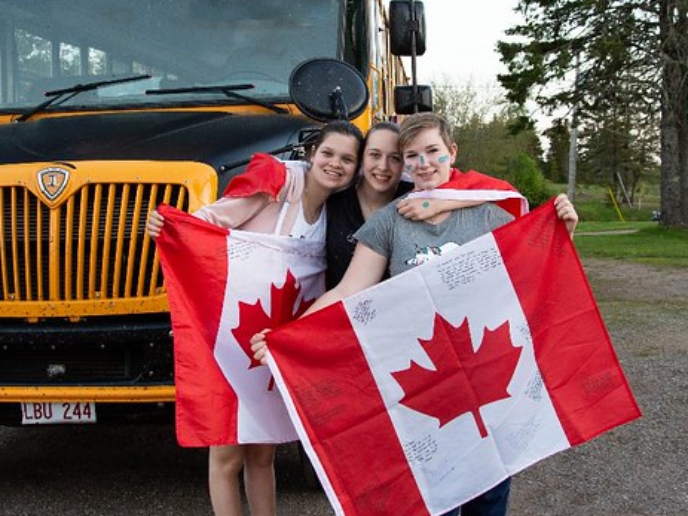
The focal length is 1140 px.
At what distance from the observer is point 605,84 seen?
2738 centimetres

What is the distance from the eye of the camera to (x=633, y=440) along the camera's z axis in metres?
6.47

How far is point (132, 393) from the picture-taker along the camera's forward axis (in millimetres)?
4502

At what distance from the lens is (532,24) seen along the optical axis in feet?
92.0

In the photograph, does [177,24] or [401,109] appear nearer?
[177,24]

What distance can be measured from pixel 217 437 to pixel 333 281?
27.6 inches

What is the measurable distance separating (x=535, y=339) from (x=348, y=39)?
2433 millimetres

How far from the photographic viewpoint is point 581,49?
27.6m

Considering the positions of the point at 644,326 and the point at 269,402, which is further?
the point at 644,326

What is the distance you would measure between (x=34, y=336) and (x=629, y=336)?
7179 millimetres

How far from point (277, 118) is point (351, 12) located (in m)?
0.79

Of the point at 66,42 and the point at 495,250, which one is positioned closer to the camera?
the point at 495,250

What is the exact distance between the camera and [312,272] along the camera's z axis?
4.18 meters

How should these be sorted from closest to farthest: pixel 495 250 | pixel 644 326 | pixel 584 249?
pixel 495 250 → pixel 644 326 → pixel 584 249

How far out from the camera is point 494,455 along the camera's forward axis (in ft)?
12.2

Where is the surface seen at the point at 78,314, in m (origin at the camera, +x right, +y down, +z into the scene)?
(-1.05, 0.22, 4.55)

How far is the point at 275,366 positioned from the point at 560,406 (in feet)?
3.18

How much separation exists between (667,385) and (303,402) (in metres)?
4.99

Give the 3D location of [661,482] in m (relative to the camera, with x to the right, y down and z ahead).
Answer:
(1.56, 1.10, 5.60)

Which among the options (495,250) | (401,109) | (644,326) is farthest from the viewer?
(644,326)

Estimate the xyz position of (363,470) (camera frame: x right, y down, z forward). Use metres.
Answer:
(0.06, 0.68, 3.72)

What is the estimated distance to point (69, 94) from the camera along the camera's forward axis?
5.67 metres

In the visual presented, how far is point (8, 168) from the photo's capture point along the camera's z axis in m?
4.72
